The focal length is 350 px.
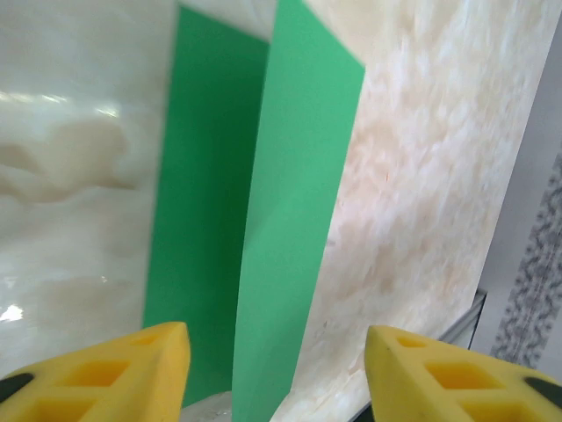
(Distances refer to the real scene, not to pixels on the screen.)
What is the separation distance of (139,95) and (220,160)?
0.146 ft

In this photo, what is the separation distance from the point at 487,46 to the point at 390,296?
0.252 metres

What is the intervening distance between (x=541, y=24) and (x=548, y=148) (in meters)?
0.198

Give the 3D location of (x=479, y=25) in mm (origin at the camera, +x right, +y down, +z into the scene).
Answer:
(176, -162, 294)

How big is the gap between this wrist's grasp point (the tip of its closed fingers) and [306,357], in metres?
0.179

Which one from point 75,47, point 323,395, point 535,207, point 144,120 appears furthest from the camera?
point 535,207

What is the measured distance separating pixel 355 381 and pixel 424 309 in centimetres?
13.9

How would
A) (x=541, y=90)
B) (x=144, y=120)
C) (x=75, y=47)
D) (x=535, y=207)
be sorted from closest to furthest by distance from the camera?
(x=75, y=47) → (x=144, y=120) → (x=541, y=90) → (x=535, y=207)

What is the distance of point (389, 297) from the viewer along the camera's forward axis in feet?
1.086

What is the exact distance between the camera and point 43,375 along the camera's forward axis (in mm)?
64

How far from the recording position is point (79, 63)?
0.107m

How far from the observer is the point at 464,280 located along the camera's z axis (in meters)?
0.508

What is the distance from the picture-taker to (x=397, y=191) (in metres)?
0.278

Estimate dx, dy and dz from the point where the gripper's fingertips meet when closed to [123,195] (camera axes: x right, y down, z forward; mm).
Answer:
(-58, -41, 36)

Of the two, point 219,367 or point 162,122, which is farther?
point 219,367

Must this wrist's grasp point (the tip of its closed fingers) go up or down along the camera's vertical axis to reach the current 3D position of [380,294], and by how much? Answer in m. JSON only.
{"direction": "down", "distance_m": 0.039}

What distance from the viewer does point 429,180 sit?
31.6 cm

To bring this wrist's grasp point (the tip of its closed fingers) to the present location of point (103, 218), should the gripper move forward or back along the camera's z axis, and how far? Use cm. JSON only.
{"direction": "forward", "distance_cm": 3.3}

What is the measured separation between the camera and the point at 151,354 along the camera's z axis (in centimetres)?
7.2

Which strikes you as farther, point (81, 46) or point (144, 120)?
point (144, 120)

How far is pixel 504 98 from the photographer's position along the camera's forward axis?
0.392 metres

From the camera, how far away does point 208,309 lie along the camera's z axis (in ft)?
0.580

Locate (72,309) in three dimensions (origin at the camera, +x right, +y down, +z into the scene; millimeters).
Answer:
(-77, 36, 129)

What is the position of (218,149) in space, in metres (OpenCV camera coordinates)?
(-0.025, -0.028, 0.152)

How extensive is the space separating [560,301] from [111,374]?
70.6cm

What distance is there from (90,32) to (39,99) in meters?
0.026

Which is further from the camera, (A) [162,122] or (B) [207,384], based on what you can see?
(B) [207,384]
